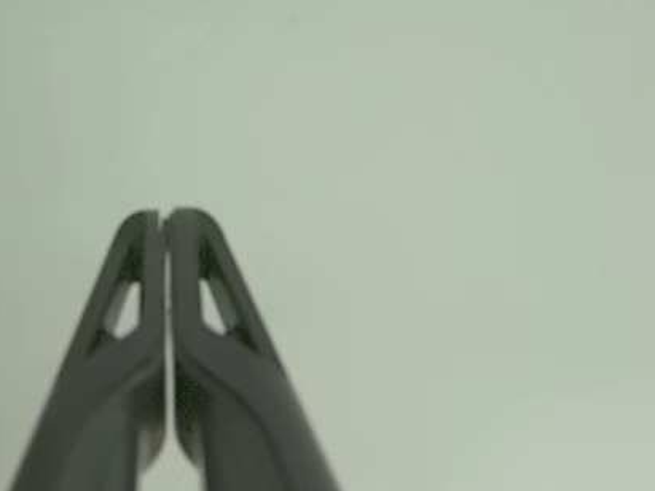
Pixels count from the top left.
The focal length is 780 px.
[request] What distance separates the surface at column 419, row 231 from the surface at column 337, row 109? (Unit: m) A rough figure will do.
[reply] 0.16 m
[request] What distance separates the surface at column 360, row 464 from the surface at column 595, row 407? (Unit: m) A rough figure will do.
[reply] 0.27 m
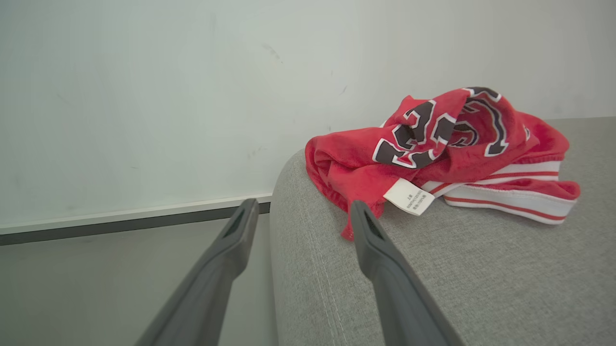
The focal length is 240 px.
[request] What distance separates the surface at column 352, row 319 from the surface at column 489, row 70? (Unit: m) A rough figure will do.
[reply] 0.70 m
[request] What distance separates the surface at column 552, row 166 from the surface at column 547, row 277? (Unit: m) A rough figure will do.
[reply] 0.08 m
